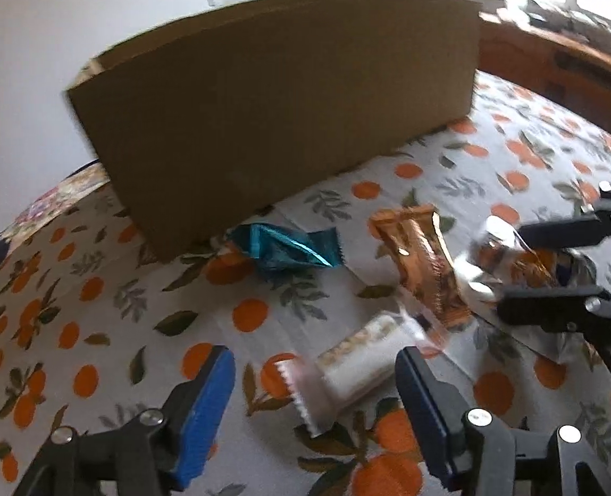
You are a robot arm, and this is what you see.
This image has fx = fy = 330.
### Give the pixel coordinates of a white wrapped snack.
(360, 366)

